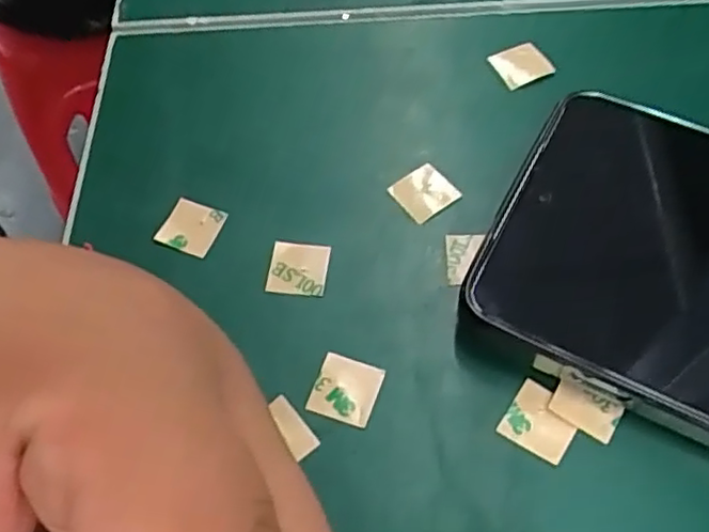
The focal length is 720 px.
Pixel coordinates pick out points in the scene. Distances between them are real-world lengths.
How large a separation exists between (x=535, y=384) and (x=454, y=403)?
0.019m

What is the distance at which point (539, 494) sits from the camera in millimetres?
155

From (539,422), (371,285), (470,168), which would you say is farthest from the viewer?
(470,168)

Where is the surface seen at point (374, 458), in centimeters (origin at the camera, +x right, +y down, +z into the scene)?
(0.4, 4.4, 16.3)

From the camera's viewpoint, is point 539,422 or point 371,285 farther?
point 371,285

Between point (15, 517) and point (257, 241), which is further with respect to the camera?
point (257, 241)

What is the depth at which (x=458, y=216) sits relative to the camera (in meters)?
0.195

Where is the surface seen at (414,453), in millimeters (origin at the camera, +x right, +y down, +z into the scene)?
(14, 42, 162)

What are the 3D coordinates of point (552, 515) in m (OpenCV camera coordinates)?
(0.042, 0.053, 0.153)

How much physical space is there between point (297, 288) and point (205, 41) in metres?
0.102

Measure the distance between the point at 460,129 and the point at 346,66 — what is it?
4.2 centimetres

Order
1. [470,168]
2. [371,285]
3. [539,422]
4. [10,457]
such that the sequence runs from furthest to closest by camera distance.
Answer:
[470,168]
[371,285]
[539,422]
[10,457]

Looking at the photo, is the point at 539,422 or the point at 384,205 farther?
the point at 384,205

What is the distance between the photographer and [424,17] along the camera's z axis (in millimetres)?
231

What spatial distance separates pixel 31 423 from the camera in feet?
0.290

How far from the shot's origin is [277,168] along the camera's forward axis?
0.678 feet

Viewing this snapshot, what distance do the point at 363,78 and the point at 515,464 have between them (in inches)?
4.75

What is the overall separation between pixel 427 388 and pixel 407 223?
0.152 ft

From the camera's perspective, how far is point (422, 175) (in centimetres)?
20.0

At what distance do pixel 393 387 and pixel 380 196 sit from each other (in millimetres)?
56

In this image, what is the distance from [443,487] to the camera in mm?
158

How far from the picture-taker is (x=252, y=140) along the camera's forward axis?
0.703 feet

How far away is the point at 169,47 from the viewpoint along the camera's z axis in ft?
0.786
